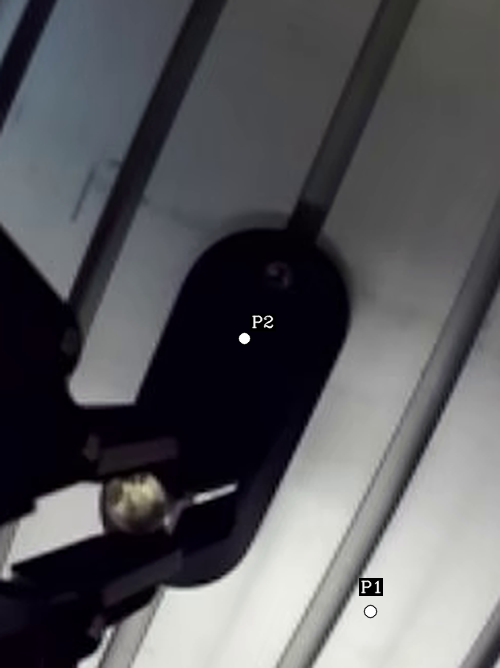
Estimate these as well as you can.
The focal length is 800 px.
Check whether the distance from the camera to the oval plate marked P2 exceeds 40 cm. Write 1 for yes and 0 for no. 0
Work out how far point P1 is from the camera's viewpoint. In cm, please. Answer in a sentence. From the viewpoint of this photo, point P1 is 21.7 cm away.
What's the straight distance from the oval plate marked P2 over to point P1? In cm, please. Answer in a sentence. The Euclidean distance from the oval plate marked P2 to point P1 measures 8.7 cm.
